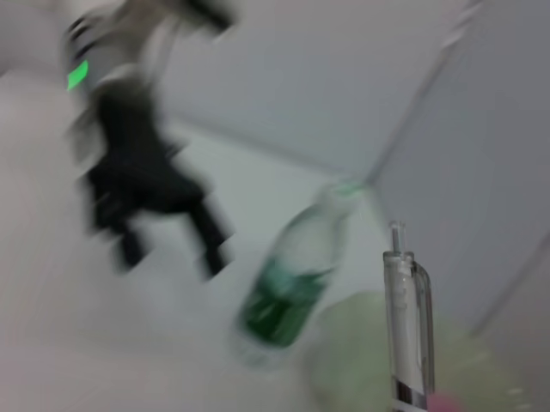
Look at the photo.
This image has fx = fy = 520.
What is the true 3D distance from point (413, 241) to point (433, 250)?
5.7 cm

Which is further off, point (433, 250) or point (255, 277)?
point (433, 250)

Identify whichever of point (399, 95) and point (380, 269) lies farther from the camera.
point (399, 95)

So how far away from us is point (413, 241) in this picture?
75.2 cm

What's the camera's distance to point (373, 64)?
82.8 cm

How much distance lies between point (399, 95) and point (255, 277), point to point?
43.3 cm

what is distance of point (450, 144) to the camera
70.6 cm

